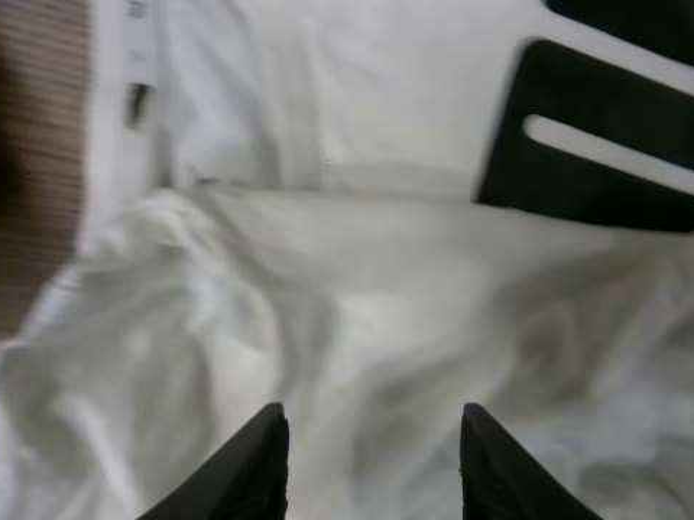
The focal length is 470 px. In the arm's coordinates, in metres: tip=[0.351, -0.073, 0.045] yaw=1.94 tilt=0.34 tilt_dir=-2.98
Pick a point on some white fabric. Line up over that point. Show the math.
White fabric: pixel (681, 361)
Going straight down, the gripper lands at: (362, 343)
Gap right in the image ≈ 0.104 m
Gap up in the image ≈ -0.006 m
Image right, in the arm's axes = (cos(yaw), sin(yaw)) = (cos(1.94), sin(1.94)) = (-0.361, 0.933)
Image up, in the arm's axes = (-sin(yaw), cos(yaw)) = (-0.933, -0.361)
Move = gap right · image right + gap up · image up = 0.104 · (-0.361, 0.933) + (-0.006) · (-0.933, -0.361) = (-0.032, 0.099) m
New position = tip + move = (0.351, -0.073) + (-0.032, 0.099) = (0.319, 0.026) m
Distance to move = √((-0.032)² + 0.099²) = 0.104 m
Lined up before the move (within 0.02 m)? 0.104 ≥ 0.02, so no
